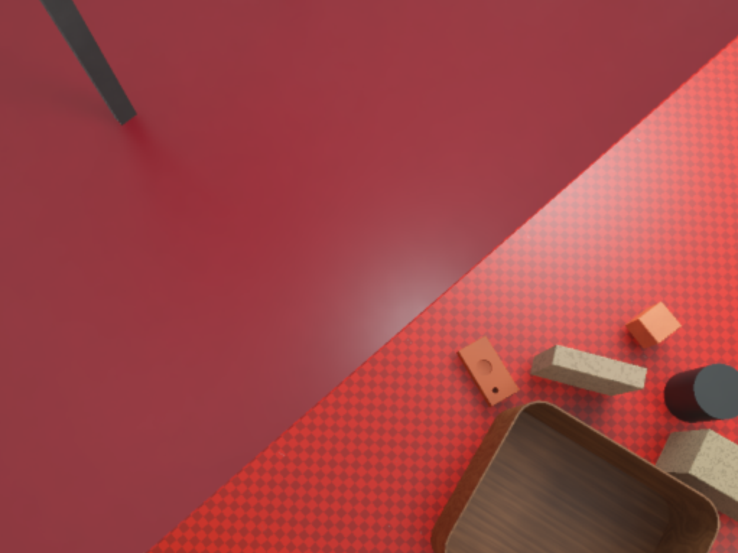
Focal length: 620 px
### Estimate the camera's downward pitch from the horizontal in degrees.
73°

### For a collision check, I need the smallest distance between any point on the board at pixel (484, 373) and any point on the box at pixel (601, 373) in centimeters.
2.3 cm

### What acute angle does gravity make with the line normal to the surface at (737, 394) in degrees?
0°

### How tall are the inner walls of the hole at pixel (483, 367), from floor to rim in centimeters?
0.4 cm

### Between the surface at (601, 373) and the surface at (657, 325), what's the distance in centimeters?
10.5 cm

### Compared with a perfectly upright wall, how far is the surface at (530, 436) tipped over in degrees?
90°

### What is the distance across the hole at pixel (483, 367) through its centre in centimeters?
1.7 cm

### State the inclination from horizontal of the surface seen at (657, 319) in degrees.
0°

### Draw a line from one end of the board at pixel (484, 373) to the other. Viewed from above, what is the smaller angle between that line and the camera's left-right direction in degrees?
60°

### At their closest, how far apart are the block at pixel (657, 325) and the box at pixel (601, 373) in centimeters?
4.7 cm

